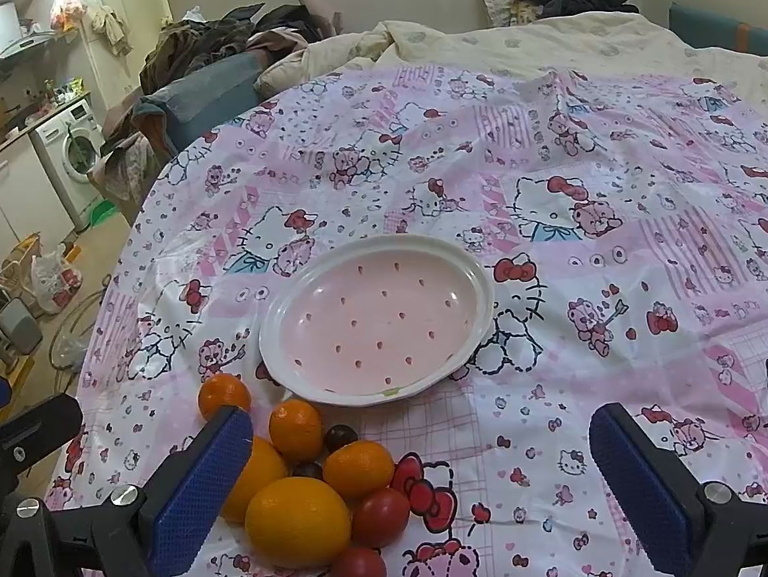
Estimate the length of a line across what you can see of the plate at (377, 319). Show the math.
Real span ≈ 19.8 cm
Opposite edges: (260, 344), (493, 294)
Span in the image = √((493 - 260)² + (344 - 294)²) = 238 px
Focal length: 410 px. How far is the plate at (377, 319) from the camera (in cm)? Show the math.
Depth = focal length · real span / span in the image = 410 · 19.8 / 238 = 34.1 cm
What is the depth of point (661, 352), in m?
0.27
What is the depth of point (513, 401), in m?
0.27
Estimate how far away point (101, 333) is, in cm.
39.5
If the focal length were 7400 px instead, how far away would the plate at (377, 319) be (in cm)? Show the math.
Depth = focal length · real span / span in the image = 7400 · 19.8 / 238 = 615.6 cm
